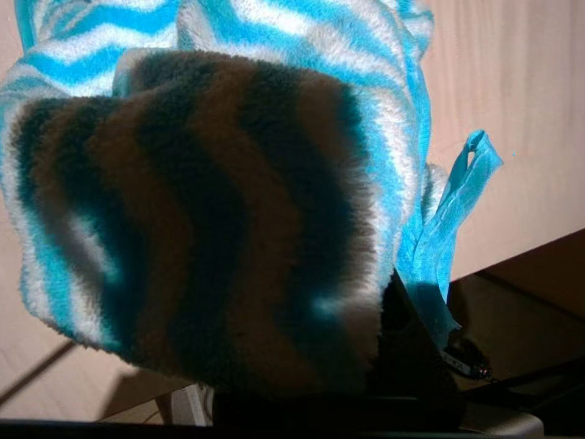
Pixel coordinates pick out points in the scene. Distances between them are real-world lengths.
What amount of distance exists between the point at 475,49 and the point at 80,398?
346 millimetres

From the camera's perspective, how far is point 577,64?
30.2cm

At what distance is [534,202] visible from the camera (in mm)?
319

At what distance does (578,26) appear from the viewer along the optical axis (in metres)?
0.294

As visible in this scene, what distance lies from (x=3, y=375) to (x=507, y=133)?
14.61 inches

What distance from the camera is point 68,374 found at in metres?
0.237

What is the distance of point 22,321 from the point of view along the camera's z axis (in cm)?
22.4

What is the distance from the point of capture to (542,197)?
1.050 feet

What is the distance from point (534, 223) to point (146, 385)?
31.7 cm

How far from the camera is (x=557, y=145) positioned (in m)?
0.313

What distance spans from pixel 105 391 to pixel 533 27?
0.380 meters

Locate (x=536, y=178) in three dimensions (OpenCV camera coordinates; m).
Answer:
(0.191, -0.032, 0.314)

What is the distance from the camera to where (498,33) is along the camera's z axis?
0.276 metres

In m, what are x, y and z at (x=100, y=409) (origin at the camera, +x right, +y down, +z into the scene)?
(-0.123, 0.122, 0.247)

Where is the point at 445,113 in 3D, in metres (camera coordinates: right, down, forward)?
(0.106, -0.073, 0.277)

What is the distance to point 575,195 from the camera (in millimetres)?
331
